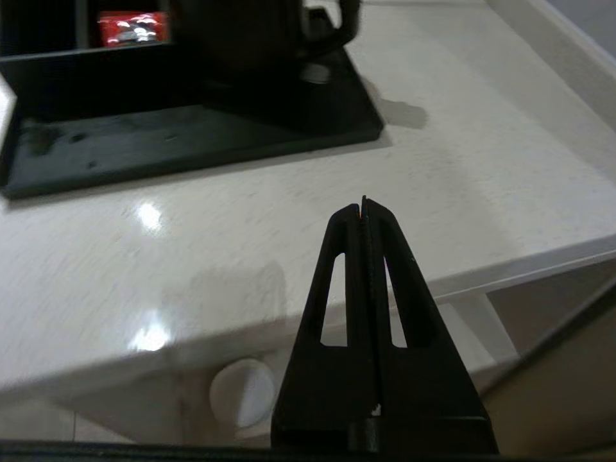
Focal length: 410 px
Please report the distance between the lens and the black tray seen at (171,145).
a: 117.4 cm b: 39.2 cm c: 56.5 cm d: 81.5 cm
b
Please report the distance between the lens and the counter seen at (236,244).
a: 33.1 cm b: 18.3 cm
a
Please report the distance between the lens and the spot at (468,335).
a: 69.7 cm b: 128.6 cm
a
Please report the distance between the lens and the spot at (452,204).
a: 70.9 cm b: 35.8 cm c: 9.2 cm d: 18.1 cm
b
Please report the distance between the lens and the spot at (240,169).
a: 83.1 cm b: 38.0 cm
b
